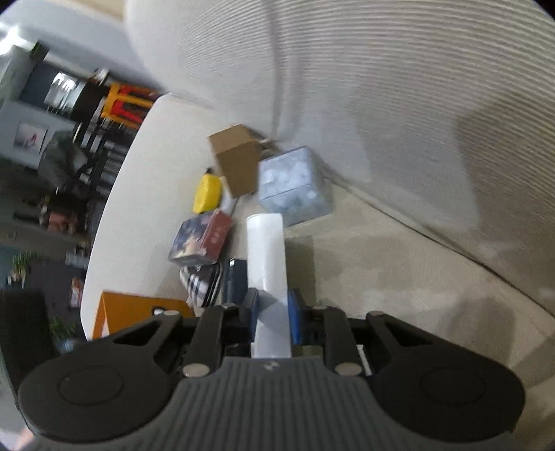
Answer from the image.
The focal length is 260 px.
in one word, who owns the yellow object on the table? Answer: unknown
Let me check the distance from the white tube @ [266, 253] to the surface at [143, 222]. Answer in inches. Answer: ~11.5 inches
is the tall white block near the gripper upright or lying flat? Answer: it looks like it's standing upright between the gripper's fingers.
Does the camera see the white tube @ [266, 253] from a shorter distance than the surface at [143, 222]? Answer: Yes
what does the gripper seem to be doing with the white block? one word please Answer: grasping
